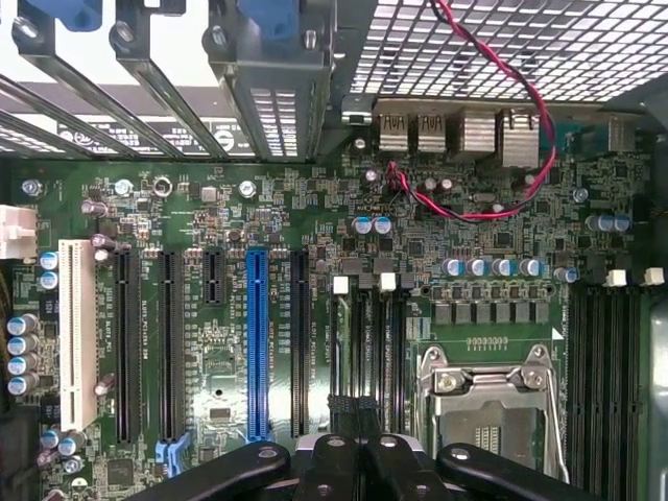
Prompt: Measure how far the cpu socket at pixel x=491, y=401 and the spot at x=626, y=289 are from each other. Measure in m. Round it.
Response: 0.09 meters

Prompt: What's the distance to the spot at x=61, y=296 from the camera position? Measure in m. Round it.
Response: 0.18 meters

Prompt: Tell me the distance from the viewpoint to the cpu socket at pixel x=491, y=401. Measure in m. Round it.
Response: 0.21 meters

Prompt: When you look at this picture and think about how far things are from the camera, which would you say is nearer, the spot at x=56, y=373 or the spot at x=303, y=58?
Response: the spot at x=303, y=58

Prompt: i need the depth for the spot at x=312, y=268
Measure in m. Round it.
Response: 0.20 meters

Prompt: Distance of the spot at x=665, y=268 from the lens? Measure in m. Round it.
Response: 0.21 meters

